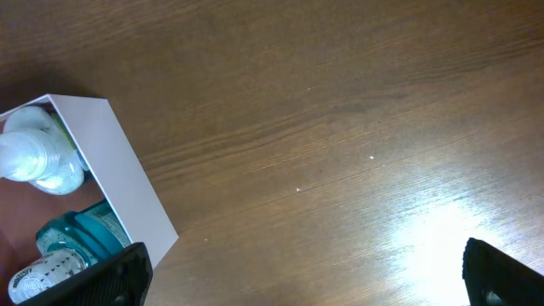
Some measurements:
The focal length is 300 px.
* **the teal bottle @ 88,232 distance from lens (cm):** 26.7
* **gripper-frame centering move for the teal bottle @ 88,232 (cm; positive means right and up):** (-18.6, -10.7)
